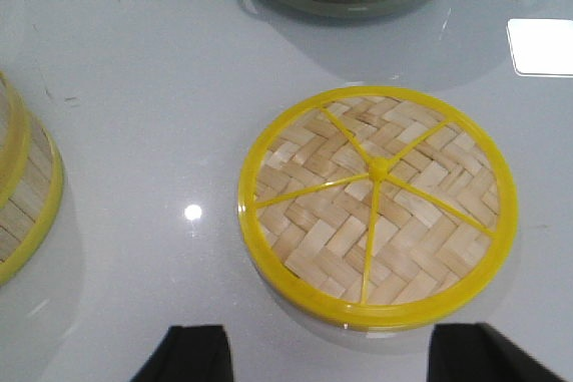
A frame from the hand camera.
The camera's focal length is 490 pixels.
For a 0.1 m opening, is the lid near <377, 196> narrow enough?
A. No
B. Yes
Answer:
A
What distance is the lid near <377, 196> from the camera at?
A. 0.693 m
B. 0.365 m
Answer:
B
